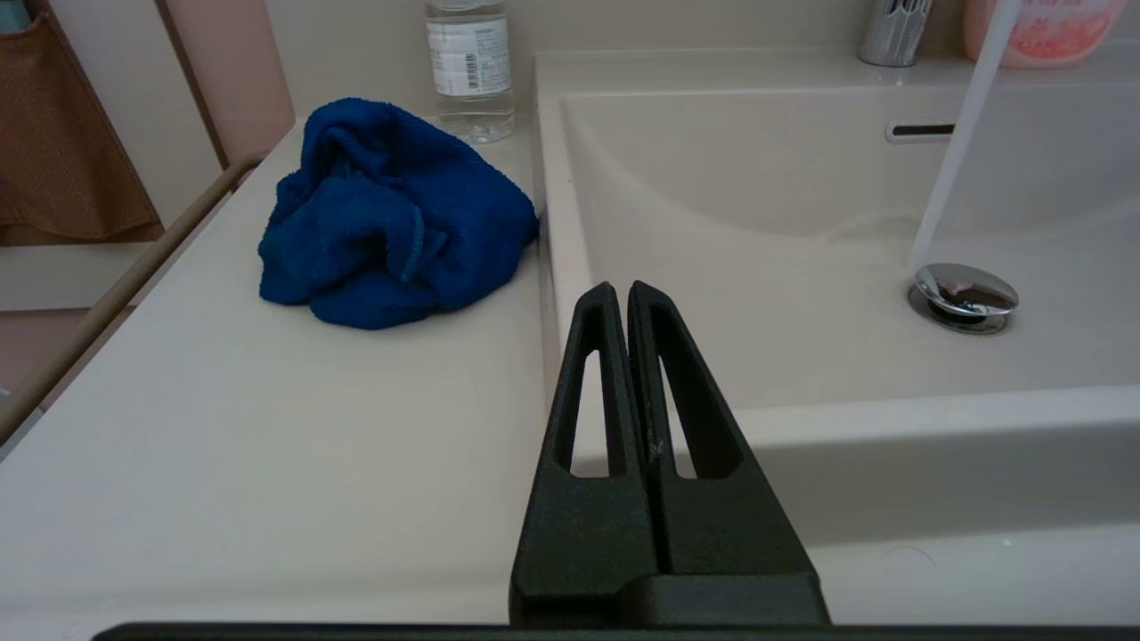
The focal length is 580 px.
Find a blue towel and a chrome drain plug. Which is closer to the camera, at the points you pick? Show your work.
Blue towel: pixel (393, 217), depth ≈ 25.9 cm
Chrome drain plug: pixel (965, 291), depth ≈ 42.5 cm
Compare the depths: 25.9 < 42.5
Closer to the camera: blue towel
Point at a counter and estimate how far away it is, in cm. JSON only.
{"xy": [223, 428], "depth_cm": 25.0}
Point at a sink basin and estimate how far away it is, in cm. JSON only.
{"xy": [802, 339], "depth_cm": 39.2}
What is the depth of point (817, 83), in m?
0.459
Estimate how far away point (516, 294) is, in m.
0.323
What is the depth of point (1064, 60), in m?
0.481
